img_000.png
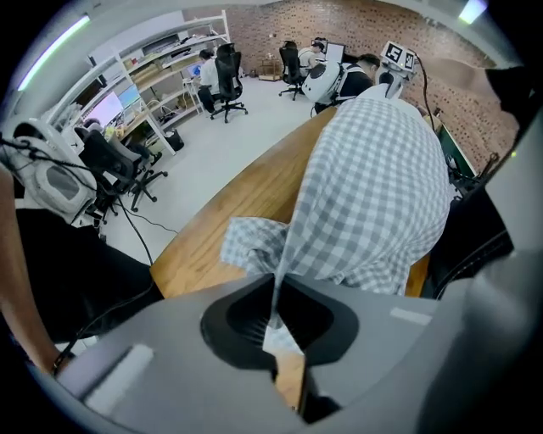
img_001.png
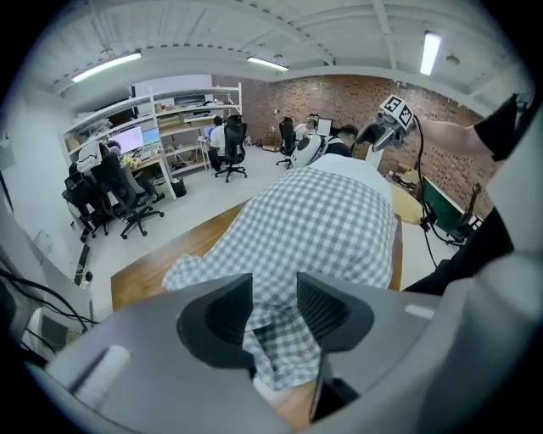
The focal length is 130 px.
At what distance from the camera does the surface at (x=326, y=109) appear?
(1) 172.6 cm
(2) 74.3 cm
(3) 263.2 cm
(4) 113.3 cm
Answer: 3
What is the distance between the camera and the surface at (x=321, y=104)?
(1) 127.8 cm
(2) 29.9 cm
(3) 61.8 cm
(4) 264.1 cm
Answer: 4
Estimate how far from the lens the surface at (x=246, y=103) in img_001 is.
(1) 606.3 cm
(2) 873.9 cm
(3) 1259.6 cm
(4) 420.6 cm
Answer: 4
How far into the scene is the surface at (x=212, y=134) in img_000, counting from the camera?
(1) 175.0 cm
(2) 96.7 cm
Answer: 1
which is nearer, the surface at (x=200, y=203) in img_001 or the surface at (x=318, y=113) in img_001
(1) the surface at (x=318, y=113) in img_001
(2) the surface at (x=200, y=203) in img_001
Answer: 2
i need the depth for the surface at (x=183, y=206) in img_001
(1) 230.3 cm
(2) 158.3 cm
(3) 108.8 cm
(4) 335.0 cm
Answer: 2
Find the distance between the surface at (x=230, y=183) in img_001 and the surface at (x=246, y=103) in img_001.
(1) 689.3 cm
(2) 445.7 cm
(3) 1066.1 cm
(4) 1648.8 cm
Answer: 2
